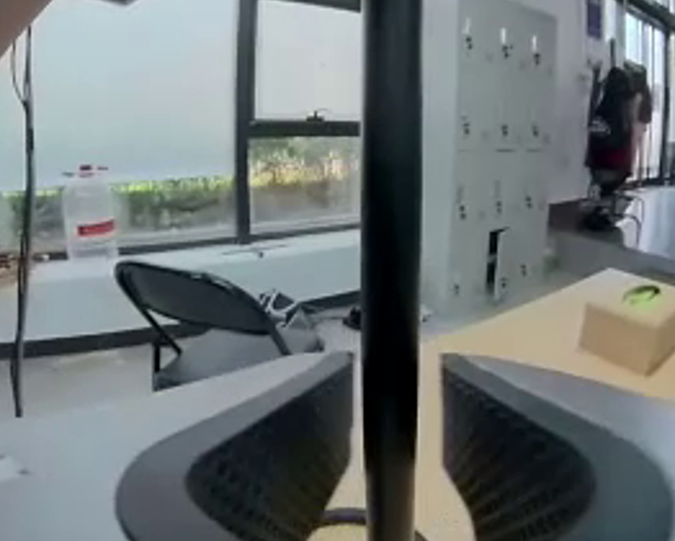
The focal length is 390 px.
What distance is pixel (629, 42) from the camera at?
3.24 m

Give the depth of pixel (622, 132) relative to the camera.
2.22 m

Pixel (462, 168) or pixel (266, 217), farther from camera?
Pixel (266, 217)

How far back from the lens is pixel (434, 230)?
2.14 m

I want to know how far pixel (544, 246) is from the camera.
2.41 m

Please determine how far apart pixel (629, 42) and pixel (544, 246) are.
3.26 m

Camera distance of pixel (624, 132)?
2.22 m

